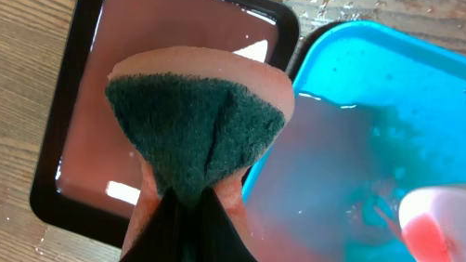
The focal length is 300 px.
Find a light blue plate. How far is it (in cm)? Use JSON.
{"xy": [408, 85], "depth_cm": 28.7}
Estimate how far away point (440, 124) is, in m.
0.29
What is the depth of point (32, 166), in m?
0.34
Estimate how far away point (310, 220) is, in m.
0.32
